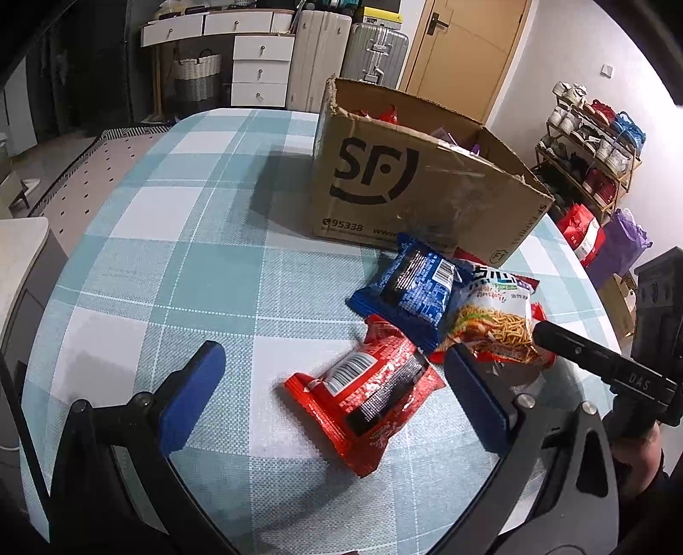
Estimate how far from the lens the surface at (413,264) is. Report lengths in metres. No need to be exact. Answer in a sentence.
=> The surface at (413,264) lies at roughly 0.21 m from the camera.
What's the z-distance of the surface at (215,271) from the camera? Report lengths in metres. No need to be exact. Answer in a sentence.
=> Seen from the camera, the surface at (215,271) lies at a depth of 0.21 m.
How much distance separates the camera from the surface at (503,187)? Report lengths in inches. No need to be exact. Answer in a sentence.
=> The distance between the lens and the surface at (503,187) is 8 in.
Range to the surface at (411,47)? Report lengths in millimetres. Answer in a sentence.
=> In this image, the depth of the surface at (411,47) is roughly 1689 mm.
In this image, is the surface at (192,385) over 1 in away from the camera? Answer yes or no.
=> Yes.
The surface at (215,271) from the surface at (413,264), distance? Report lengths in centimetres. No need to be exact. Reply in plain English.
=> Straight-line distance, the surface at (215,271) to the surface at (413,264): 17 cm.
